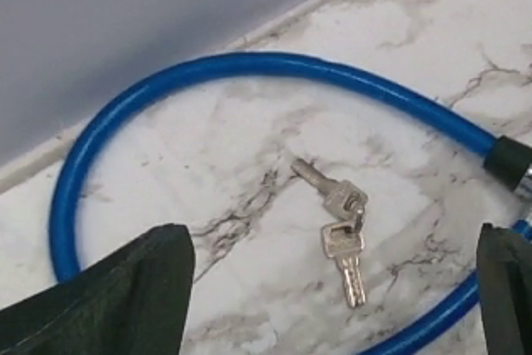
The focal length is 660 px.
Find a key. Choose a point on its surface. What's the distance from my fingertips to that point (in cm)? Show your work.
Where the fingertips would meet: pixel (333, 244), depth ≈ 14.9 cm
Key: pixel (342, 237), depth ≈ 31.8 cm
Ahead = object depth - fingertip depth = 31.8 - 14.9 = 16.9 cm
Right of the fingertips ≈ -0.4 cm
Down from the fingertips ≈ 1.8 cm
Total distance = √(ahead² + right² + down²) = √(16.9² + (-0.4)² + 1.8²) = 17.0 cm
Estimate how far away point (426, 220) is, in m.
0.327
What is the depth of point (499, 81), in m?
0.367
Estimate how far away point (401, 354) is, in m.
0.290
